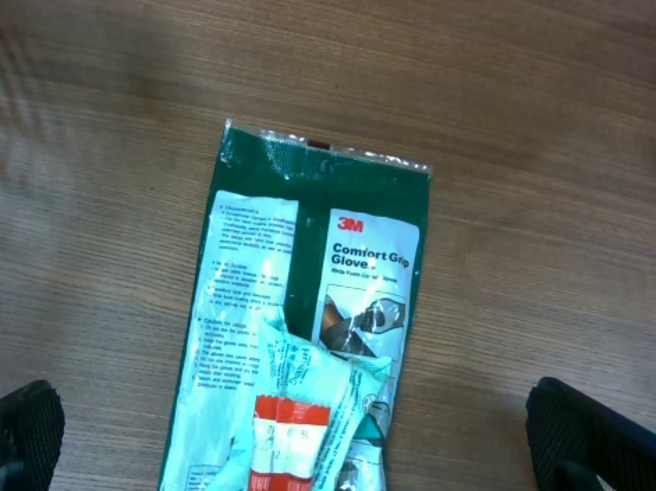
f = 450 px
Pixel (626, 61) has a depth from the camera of 363 mm.
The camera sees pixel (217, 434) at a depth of 242 mm.
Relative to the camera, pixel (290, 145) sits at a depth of 290 mm.
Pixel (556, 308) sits 314 mm from the camera.
